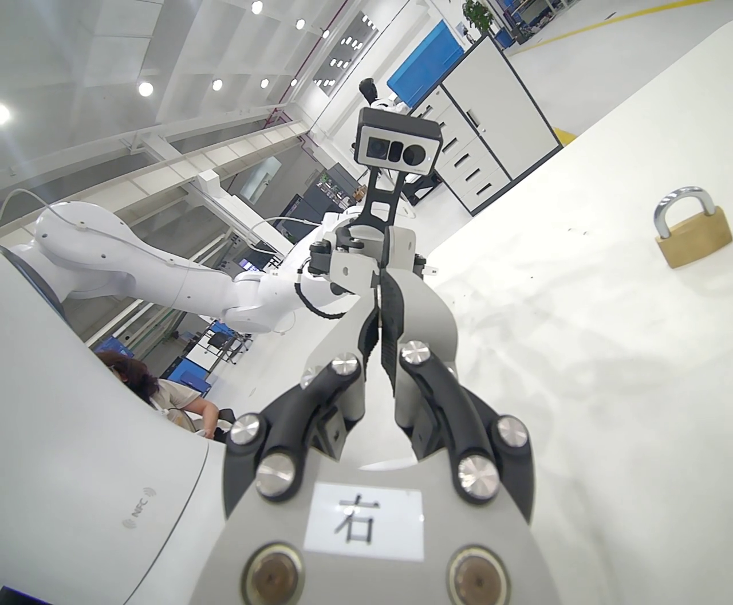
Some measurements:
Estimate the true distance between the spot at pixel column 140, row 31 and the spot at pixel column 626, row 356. About 172.7 inches.
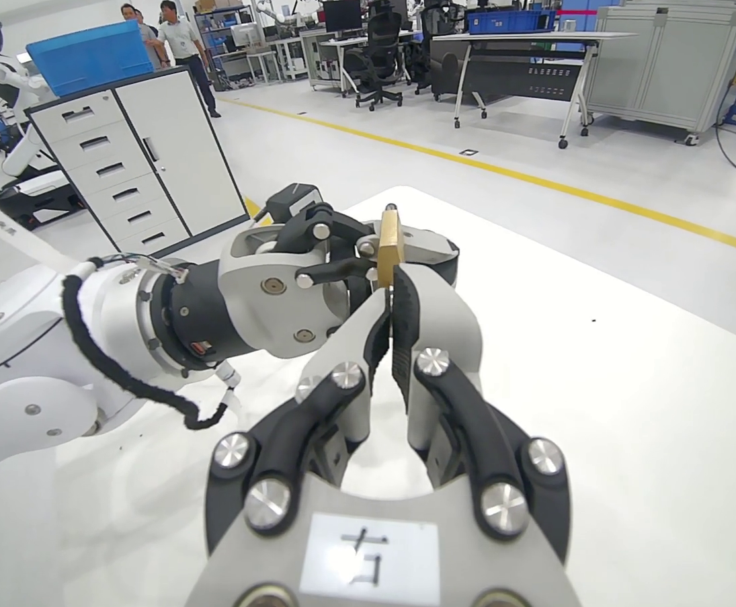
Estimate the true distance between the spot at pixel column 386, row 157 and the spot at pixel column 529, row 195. About 47.1 inches.
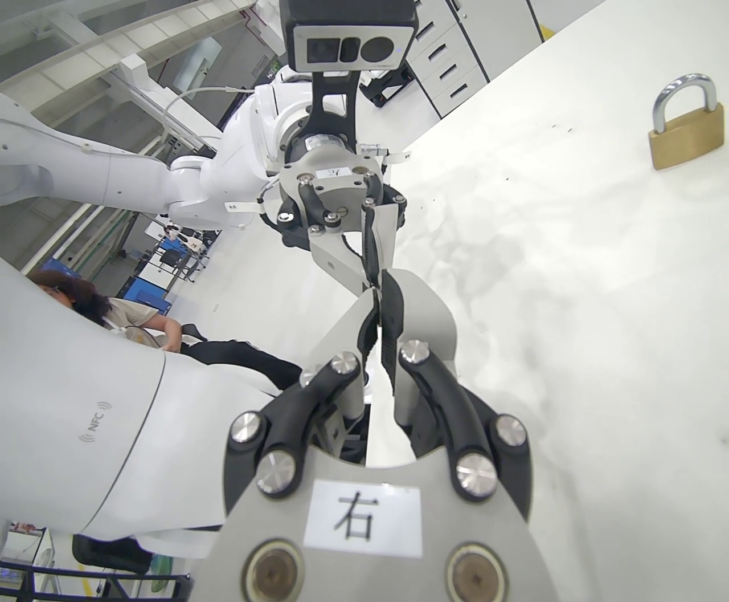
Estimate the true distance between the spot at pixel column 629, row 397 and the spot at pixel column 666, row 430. About 0.9 inches.
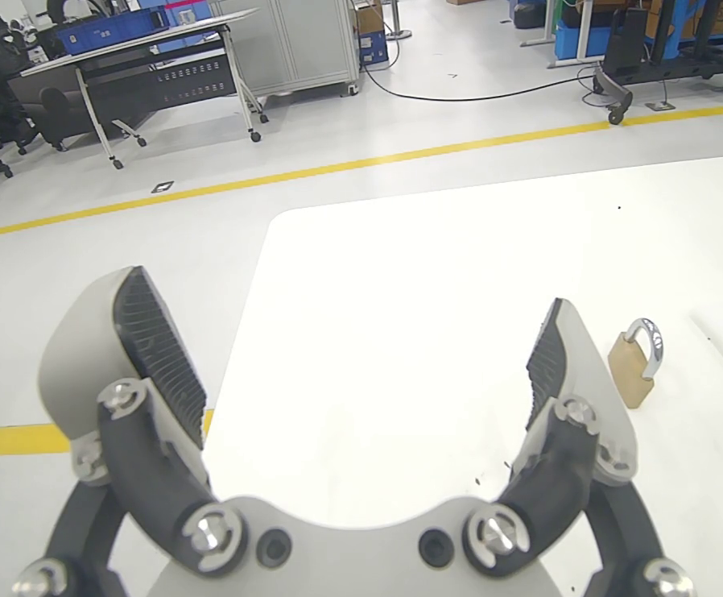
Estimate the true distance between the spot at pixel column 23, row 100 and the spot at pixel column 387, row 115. About 118.2 inches.
